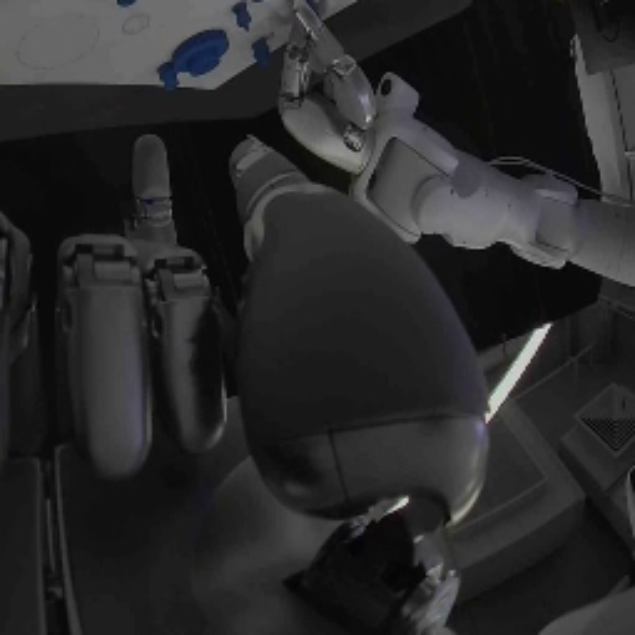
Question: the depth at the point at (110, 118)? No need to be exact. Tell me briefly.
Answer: Looks like 33 cm.

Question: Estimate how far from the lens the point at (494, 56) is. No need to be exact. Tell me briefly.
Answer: Estimated at 109 cm.

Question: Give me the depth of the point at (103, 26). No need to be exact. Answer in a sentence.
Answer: The camera is 16 cm from the point at (103, 26).

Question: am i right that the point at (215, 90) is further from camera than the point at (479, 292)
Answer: nope

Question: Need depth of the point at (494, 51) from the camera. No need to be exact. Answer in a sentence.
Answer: I'd say 108 cm.

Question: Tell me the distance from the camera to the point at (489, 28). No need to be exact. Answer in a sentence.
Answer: The depth is 106 cm.

